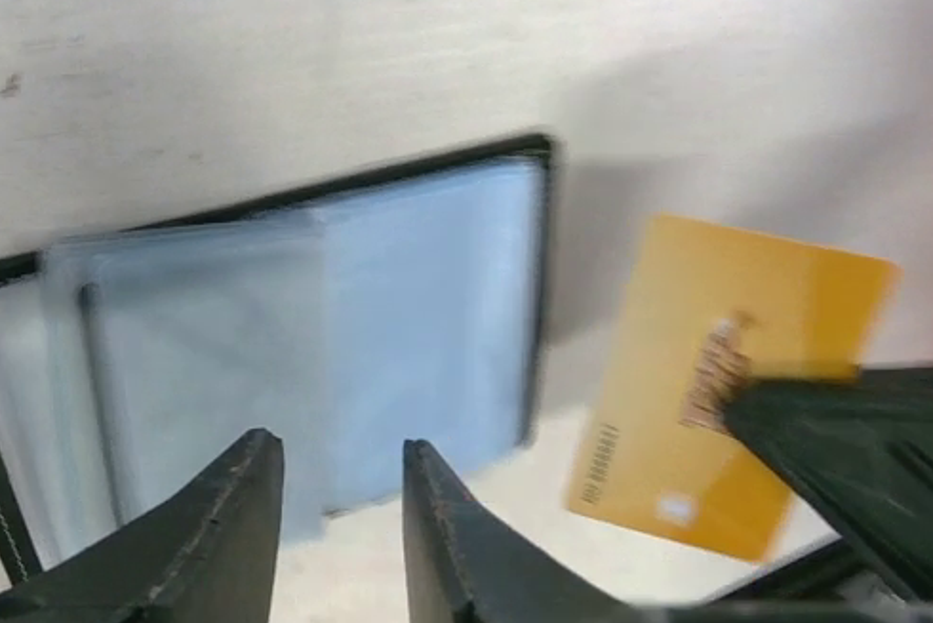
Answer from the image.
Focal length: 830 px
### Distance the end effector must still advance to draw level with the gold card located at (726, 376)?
39 millimetres or so.

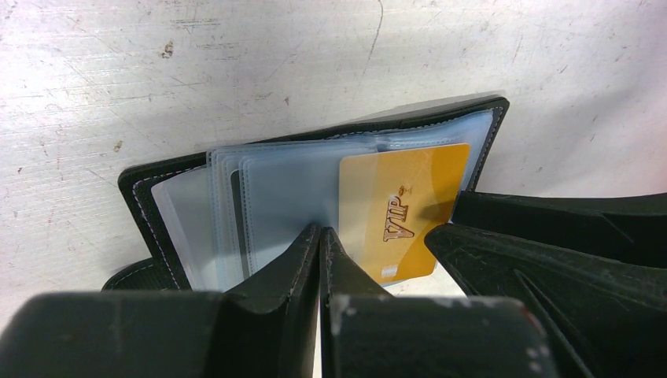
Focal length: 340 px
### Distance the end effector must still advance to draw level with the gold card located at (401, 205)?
12 millimetres or so.

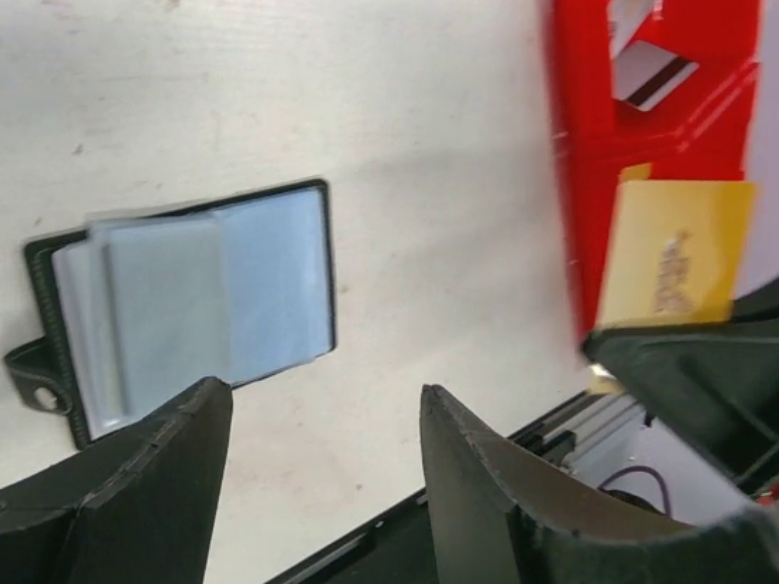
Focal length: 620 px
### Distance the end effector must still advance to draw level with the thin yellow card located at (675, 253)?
88 millimetres or so.

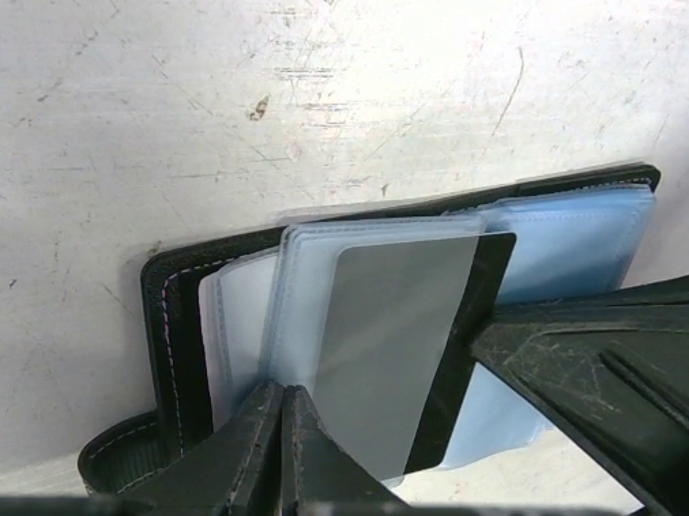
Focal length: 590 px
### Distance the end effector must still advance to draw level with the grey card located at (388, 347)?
14 millimetres or so.

